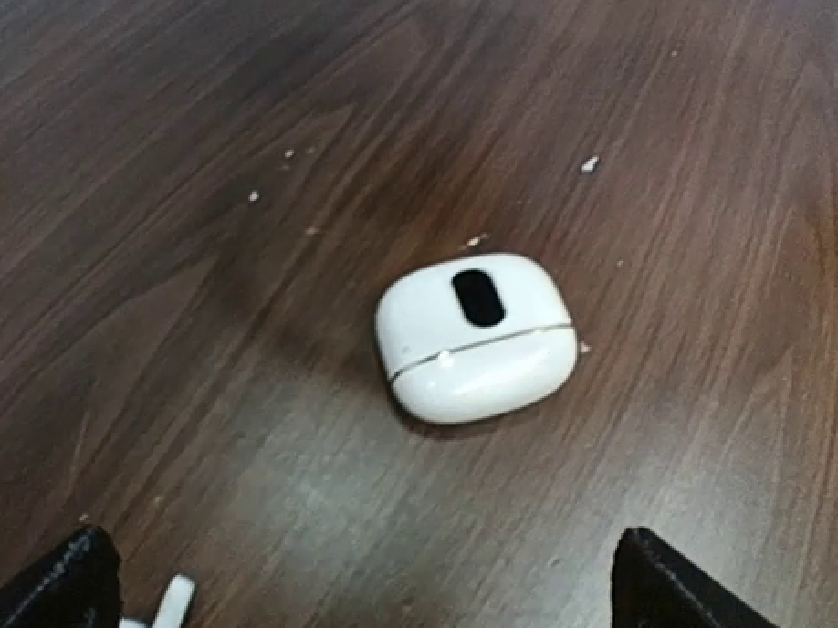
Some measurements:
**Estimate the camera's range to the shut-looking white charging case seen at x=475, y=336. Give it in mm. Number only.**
156

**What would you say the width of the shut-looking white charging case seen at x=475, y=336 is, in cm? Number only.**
5.4

